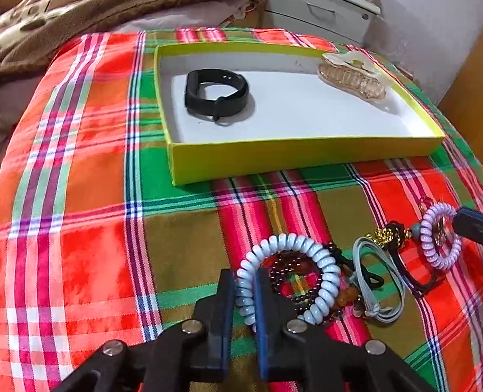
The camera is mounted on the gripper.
Work out how much farther the yellow-green box at (301, 151) lies from the camera than the surface at (200, 288) does. No need to be exact.
4cm

Is the surface at (249, 17) farther from the camera than the surface at (336, 60), or is it the other way around?
the surface at (249, 17)

For this image, is the camera closer to the surface at (369, 290) or not, when compared with the surface at (98, 52)? Yes or no?
yes

Roughly how far is the surface at (336, 60) from the yellow-green box at (301, 151) in the actual scene? No need to be exact.
16cm

Looking at this photo, what's the depth of the surface at (212, 387)? No need to be exact.
9cm

